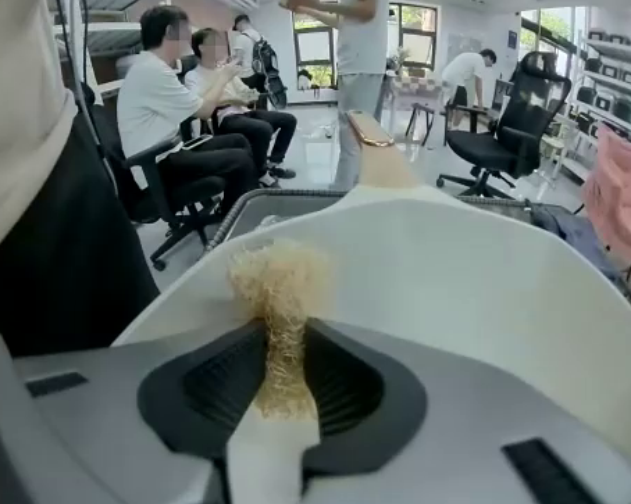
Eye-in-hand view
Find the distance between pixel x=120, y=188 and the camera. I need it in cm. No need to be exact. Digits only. 67
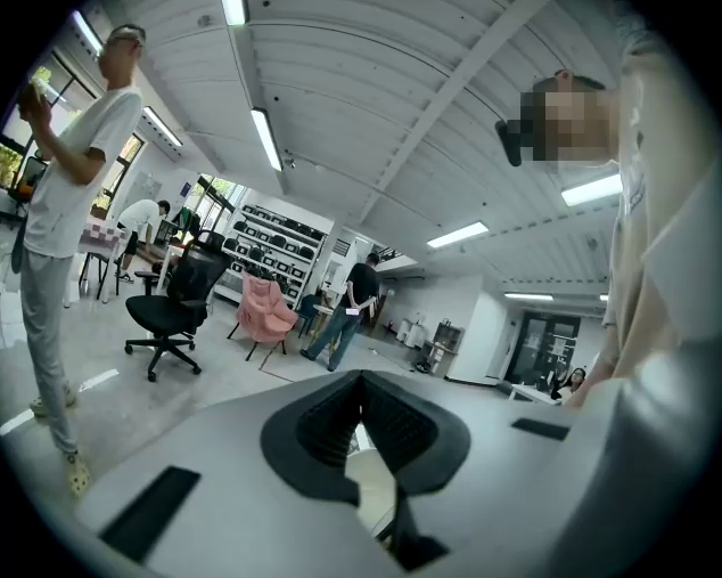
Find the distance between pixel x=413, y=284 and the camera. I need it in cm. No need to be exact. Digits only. 611
